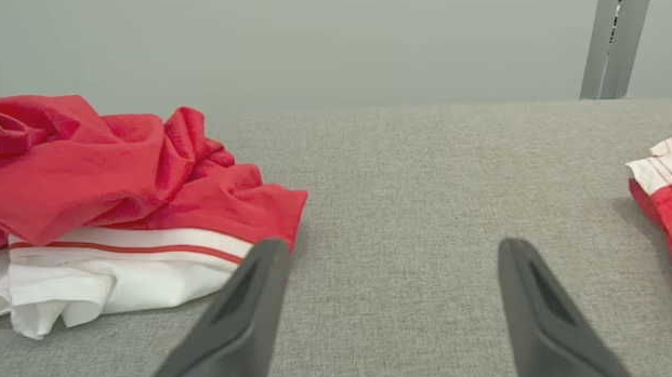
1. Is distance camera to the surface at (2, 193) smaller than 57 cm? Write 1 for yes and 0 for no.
1
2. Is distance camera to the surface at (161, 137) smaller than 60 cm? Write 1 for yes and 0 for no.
1
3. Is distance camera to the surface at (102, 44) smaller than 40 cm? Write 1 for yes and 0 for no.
0
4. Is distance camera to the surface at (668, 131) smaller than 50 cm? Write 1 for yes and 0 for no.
1
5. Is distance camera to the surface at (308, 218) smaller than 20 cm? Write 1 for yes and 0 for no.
0
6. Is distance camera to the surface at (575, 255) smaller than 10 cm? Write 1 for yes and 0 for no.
0
